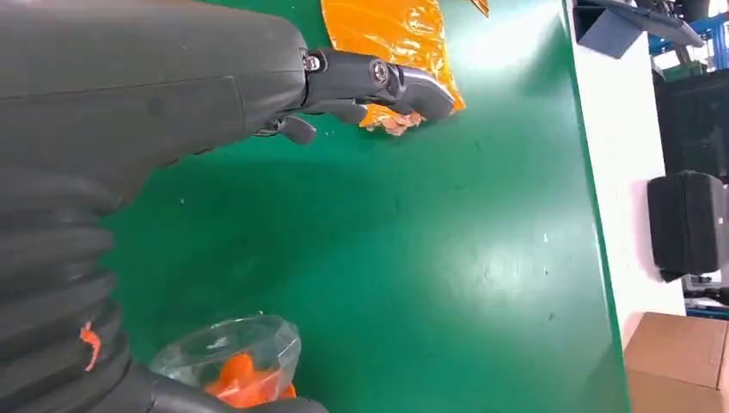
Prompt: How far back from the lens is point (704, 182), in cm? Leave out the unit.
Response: 80.0

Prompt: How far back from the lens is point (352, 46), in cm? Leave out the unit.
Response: 22.7

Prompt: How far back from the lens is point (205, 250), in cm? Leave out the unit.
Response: 16.0

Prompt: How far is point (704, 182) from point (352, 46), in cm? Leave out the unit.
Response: 94.1

